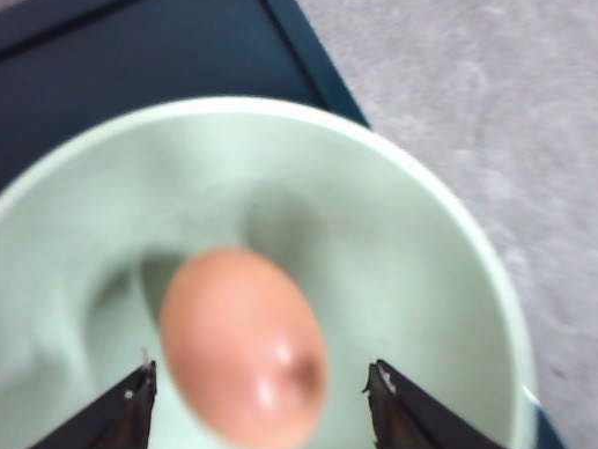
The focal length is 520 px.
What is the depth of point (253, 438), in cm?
13.1
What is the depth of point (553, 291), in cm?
20.3
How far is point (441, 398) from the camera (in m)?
0.143
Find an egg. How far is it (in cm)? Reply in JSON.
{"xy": [244, 347], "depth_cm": 13.1}
